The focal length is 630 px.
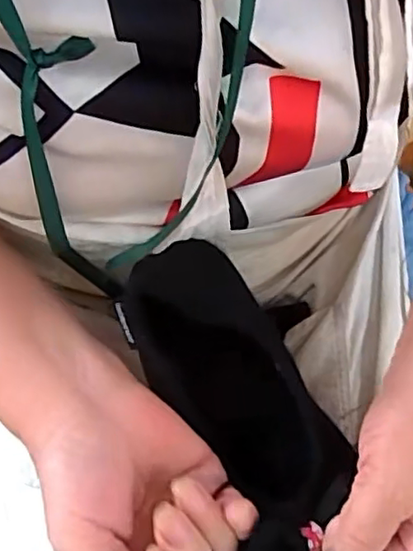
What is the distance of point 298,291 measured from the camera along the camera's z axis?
1.383 ft

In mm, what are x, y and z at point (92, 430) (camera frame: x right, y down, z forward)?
(-52, 71, 285)

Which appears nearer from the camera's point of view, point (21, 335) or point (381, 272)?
point (21, 335)

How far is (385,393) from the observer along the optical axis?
0.951 feet

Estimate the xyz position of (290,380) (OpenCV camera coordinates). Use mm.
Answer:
(44, 55, 331)

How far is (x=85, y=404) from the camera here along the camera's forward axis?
29.4 centimetres

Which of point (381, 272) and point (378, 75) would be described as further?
point (381, 272)

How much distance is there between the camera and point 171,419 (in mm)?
316

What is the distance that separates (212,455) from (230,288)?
93 mm

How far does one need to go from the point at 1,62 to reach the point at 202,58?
7.3 cm

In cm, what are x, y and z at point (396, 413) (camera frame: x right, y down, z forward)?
(8.4, 6.1, 28.1)

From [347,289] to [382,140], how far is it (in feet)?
0.49

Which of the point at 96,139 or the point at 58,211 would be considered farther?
the point at 58,211

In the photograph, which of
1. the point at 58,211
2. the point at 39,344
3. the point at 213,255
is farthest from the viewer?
the point at 213,255

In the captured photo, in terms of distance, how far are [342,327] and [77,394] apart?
0.590 ft

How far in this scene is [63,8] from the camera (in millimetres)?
222

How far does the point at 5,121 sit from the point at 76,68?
0.04 m

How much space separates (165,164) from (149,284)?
0.08m

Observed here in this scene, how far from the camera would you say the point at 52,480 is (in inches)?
10.89

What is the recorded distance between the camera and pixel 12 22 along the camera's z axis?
21.1cm

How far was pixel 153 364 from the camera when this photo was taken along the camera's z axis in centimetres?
32.4

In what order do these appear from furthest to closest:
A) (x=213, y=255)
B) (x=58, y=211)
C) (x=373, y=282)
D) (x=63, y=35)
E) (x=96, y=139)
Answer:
(x=373, y=282), (x=213, y=255), (x=58, y=211), (x=96, y=139), (x=63, y=35)

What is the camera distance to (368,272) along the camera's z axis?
0.42 meters
